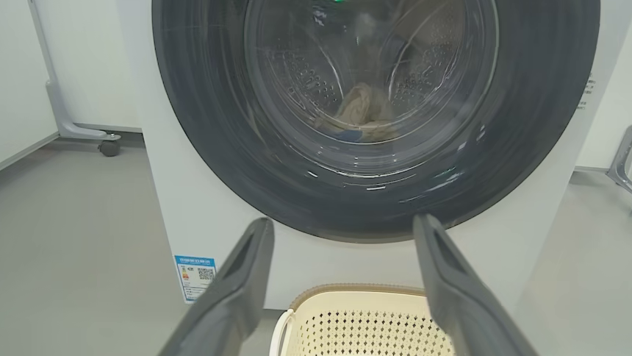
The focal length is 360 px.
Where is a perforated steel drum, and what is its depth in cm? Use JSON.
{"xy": [314, 75], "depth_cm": 43.2}
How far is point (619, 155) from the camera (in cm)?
107.2
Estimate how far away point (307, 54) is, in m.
0.42
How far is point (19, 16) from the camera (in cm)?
83.3
